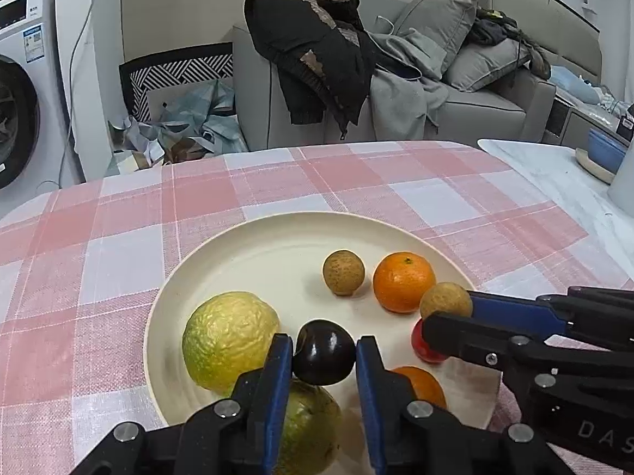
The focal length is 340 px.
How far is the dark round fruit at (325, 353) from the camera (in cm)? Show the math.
Physical size ≈ 2.4 cm
Opposite edges: (318, 386), (332, 322)
Apparent size = √((332 − 318)² + (386 − 322)²) = 66 px
Distance = focal length × physical size ÷ apparent size = 340 × 2.4 ÷ 66 = 12.4 cm
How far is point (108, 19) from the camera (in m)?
0.785
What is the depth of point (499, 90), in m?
1.295
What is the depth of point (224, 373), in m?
0.136
